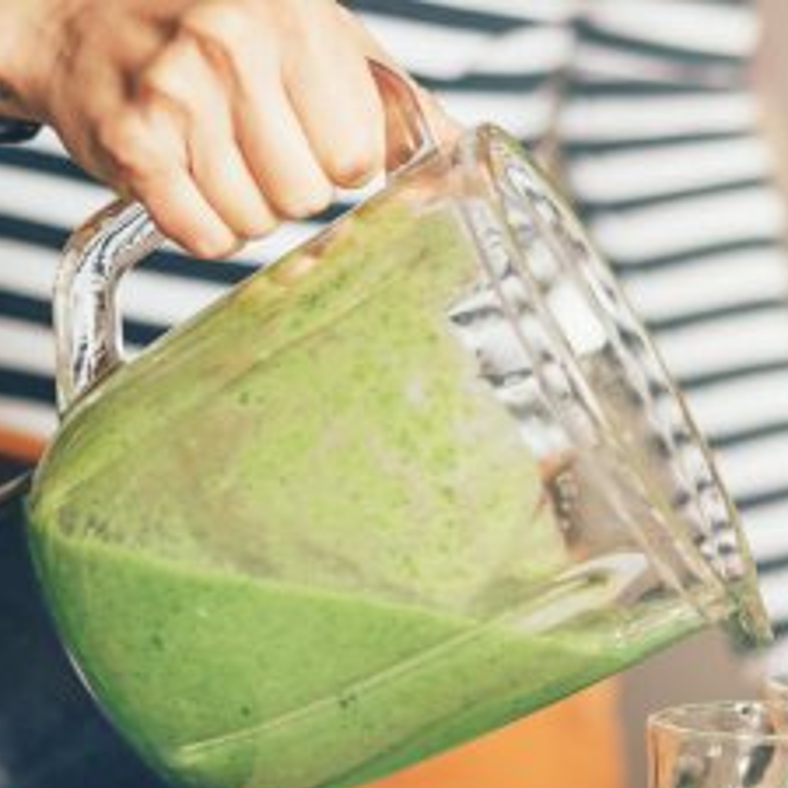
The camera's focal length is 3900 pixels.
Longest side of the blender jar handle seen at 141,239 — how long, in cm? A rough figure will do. 12 cm.
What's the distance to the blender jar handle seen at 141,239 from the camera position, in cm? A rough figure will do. 107 cm.
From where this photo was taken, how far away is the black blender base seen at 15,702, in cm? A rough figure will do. 107 cm.
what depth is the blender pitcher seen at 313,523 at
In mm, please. 1008 mm.
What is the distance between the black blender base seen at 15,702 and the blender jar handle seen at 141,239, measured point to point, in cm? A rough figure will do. 13 cm.
